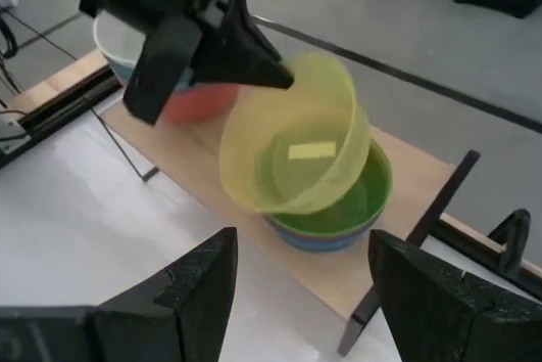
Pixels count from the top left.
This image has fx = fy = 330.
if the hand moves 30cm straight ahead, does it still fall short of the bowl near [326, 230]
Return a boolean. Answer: false
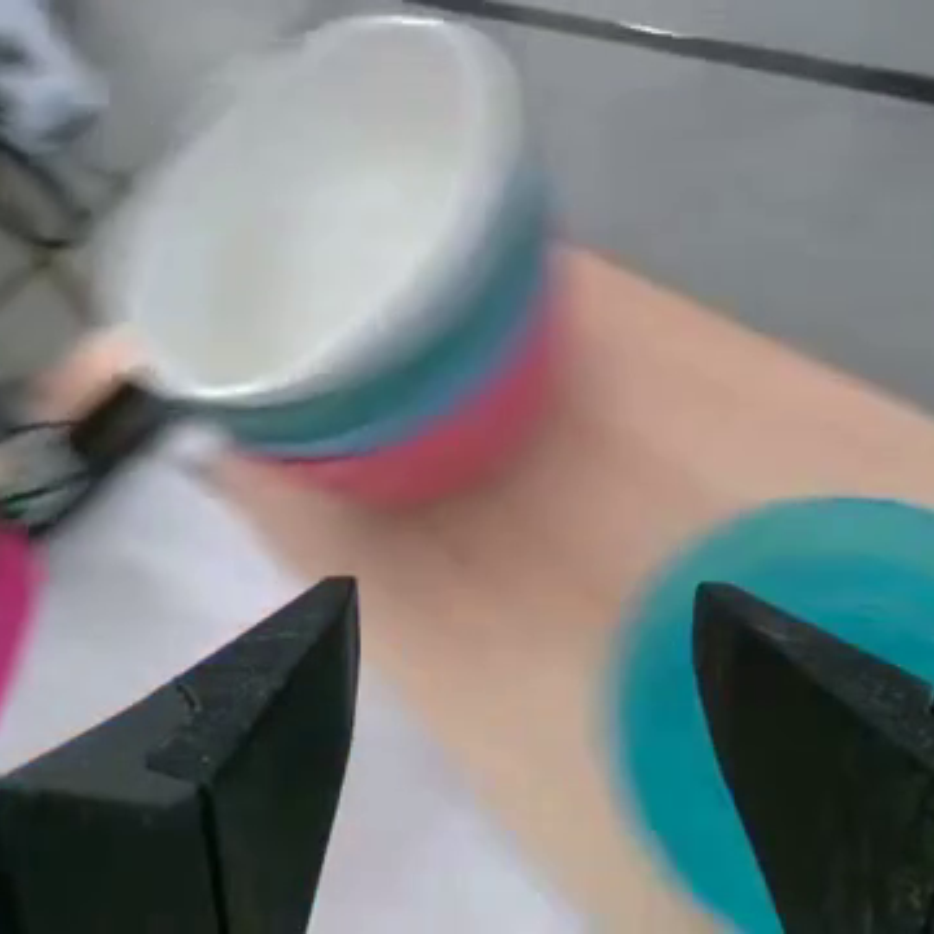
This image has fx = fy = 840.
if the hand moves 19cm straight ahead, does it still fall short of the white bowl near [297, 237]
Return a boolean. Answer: true
